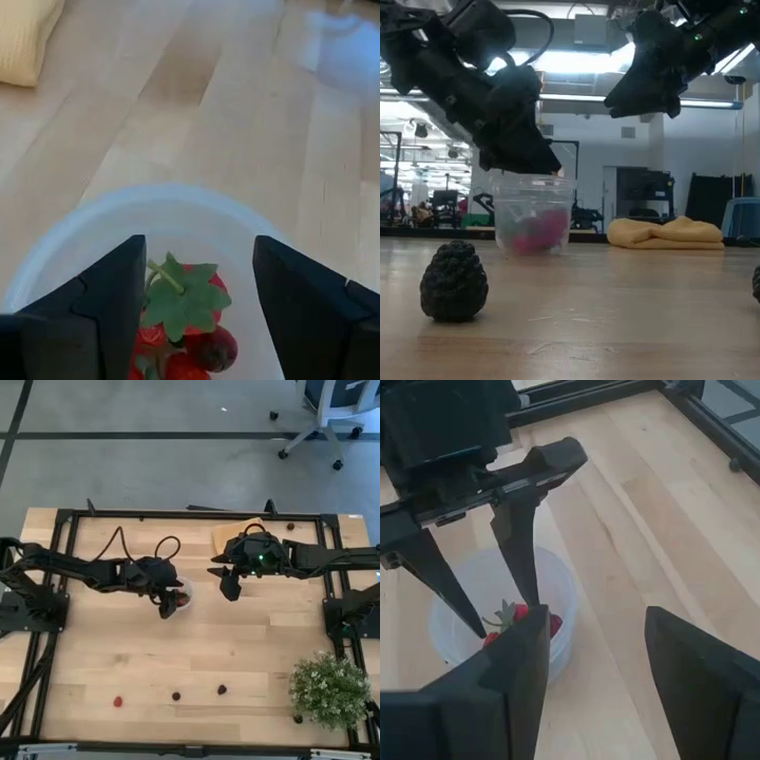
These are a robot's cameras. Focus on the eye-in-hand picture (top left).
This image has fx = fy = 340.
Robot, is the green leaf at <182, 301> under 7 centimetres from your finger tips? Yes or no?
Yes.
